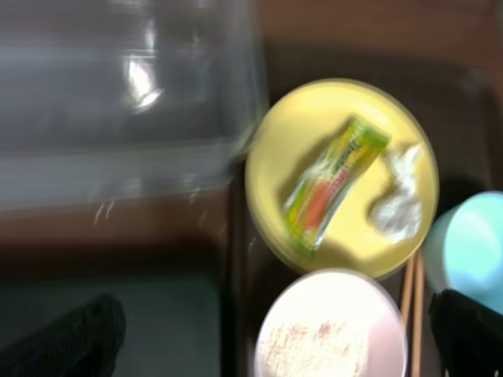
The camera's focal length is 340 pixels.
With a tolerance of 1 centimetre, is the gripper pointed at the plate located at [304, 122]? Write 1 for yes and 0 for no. 0
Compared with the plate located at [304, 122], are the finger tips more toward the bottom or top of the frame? The finger tips are closer to the bottom edge than the plate located at [304, 122].
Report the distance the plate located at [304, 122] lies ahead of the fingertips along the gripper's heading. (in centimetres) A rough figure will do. About 25 centimetres along the axis.
